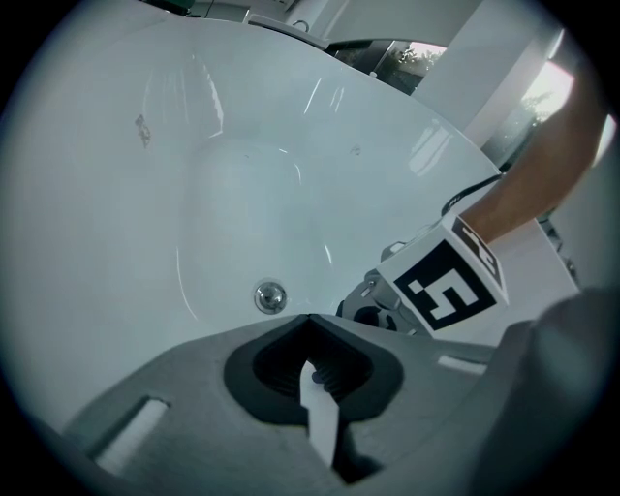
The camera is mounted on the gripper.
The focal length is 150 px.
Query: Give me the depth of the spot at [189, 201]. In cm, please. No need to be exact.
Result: 31 cm.
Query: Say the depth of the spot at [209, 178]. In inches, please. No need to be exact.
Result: 15 in.
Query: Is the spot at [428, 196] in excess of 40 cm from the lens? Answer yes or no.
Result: No.
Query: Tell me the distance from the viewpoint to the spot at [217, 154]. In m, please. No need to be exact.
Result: 0.44 m.
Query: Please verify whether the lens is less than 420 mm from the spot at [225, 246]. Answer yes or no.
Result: Yes.
